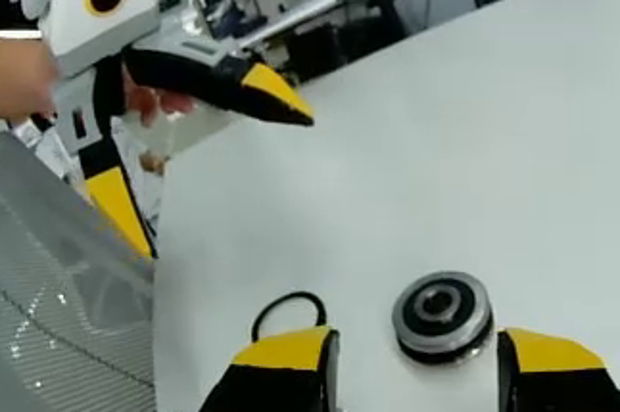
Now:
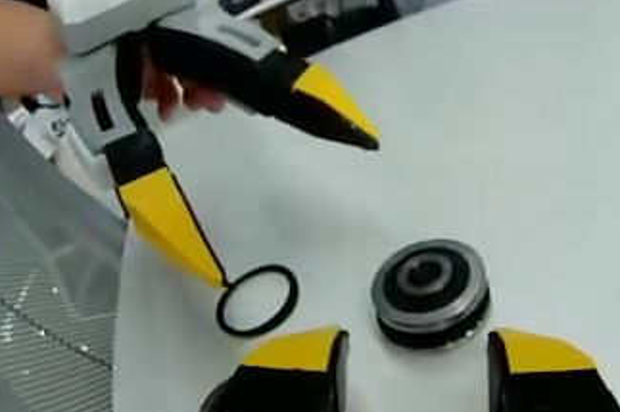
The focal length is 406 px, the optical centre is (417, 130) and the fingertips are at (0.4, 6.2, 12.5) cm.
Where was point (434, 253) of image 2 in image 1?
[446, 284]
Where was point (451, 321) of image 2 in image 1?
[461, 342]
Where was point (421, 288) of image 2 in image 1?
[434, 315]
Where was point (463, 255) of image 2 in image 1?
[470, 286]
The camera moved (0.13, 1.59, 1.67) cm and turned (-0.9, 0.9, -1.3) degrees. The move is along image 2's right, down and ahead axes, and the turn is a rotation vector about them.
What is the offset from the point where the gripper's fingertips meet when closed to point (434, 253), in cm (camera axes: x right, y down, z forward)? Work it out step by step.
In image 1: (446, 284)
Lens distortion: too large to triangulate
Depth by eye ≈ 14.4 cm
Right of the camera = (x - centre x) × depth / focal length = (434 - 417) × 14.4 / 406 = 0.6 cm
Down from the camera = (y - centre y) × depth / focal length = (253 - 130) × 14.4 / 406 = 4.4 cm
Offset = (right, down, depth) - fingertips = (0.6, 4.4, 14.4) - (0.4, 6.2, 12.5) = (0.2, -1.8, 1.9) cm
Between the fingers? no
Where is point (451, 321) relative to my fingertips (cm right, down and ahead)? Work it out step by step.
In image 1: (461, 342)
Lens distortion: too large to triangulate
Depth by eye ≈ 12.1 cm
Right of the camera ≈ 1.1 cm
Down from the camera ≈ 6.2 cm
Offset = (right, down, depth) - fingertips = (1.1, 6.2, 12.1) - (0.4, 6.2, 12.5) = (0.7, 0.0, -0.4) cm
Between the fingers? yes
